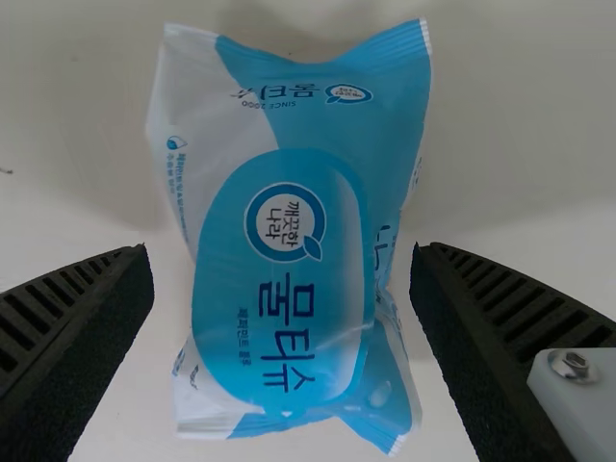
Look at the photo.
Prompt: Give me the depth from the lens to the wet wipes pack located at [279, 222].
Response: around 3.9 in

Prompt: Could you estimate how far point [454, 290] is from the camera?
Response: around 3.5 in

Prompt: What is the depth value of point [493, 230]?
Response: around 6.3 in

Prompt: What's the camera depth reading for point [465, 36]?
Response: around 5.7 in

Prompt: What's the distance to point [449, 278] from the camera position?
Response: around 3.7 in

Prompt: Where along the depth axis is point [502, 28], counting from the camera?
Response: around 5.6 in

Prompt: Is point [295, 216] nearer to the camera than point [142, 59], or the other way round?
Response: point [295, 216]

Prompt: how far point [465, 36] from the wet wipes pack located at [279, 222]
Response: around 4.3 in

